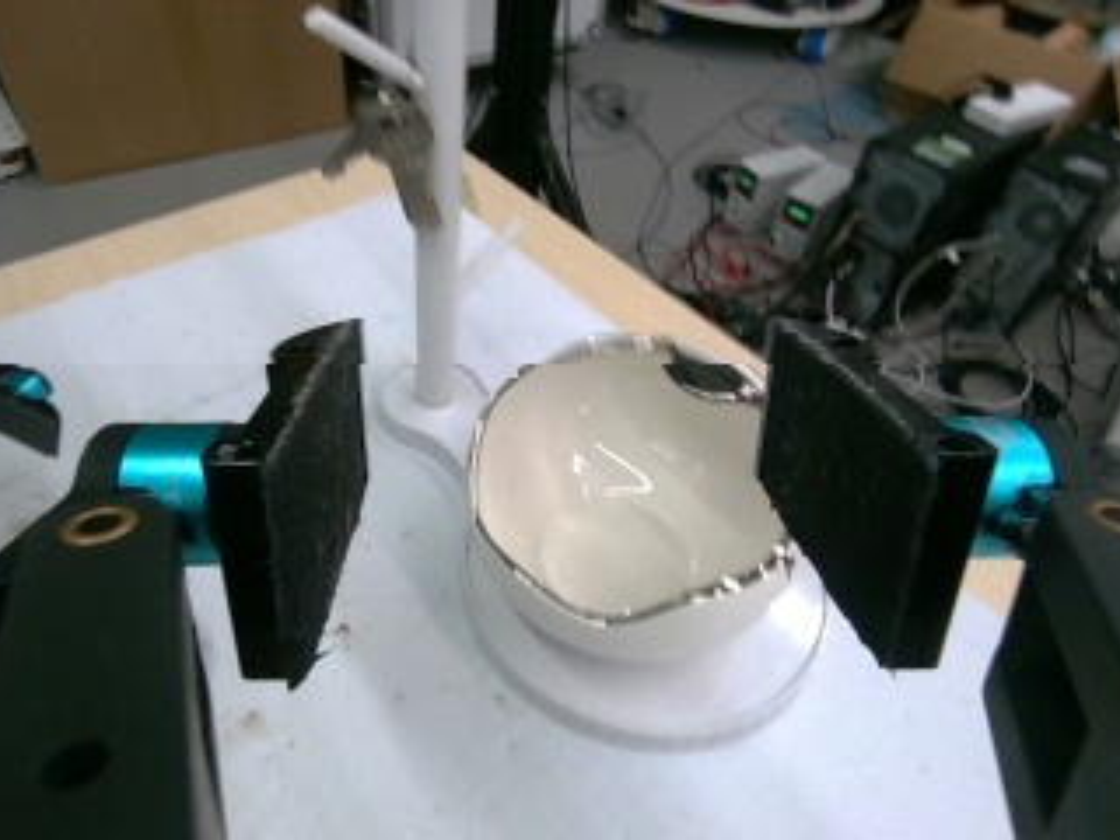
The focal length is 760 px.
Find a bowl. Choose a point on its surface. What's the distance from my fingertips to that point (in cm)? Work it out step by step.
Where the fingertips would meet: pixel (562, 477), depth ~ 11.2 cm
Bowl: pixel (631, 547), depth ~ 33.3 cm
Forward = object depth - fingertip depth = 33.3 - 11.2 = 22.1 cm
Right of the fingertips ~ 4.8 cm
Down from the fingertips ~ 4.7 cm
Distance = sqrt(forward**2 + right**2 + down**2) = sqrt(22.1**2 + 4.8**2 + 4.7**2) = 23.1 cm
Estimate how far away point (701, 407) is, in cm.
32.3
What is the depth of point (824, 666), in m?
0.329
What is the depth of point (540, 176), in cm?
143.2
